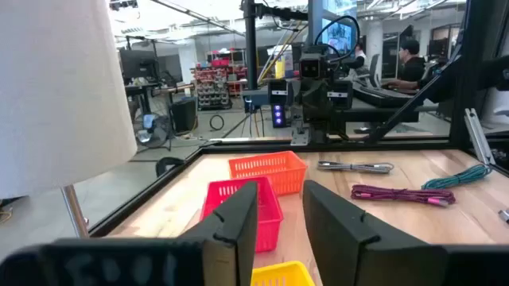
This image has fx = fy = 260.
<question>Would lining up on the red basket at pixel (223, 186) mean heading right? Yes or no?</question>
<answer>No</answer>
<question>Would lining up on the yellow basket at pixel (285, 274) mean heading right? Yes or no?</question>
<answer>Yes</answer>
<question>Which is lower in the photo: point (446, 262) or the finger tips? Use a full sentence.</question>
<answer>Point (446, 262) is lower in the photo.</answer>
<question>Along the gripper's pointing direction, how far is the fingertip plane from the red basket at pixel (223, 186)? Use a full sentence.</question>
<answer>In the gripper's forward direction, the gap from the tips to the red basket at pixel (223, 186) measures 27.2 centimeters.</answer>
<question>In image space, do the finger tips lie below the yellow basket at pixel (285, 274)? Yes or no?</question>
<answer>No.</answer>
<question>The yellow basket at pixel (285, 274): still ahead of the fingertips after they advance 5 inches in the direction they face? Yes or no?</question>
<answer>No</answer>
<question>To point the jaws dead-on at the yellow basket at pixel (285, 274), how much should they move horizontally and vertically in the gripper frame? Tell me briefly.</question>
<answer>Move the gripper 1.6 centimeters right and 14.2 centimeters down.</answer>
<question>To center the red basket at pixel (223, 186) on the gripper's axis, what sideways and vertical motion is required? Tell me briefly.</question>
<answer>You'd move 6.4 centimeters left and 15.0 centimeters down.</answer>
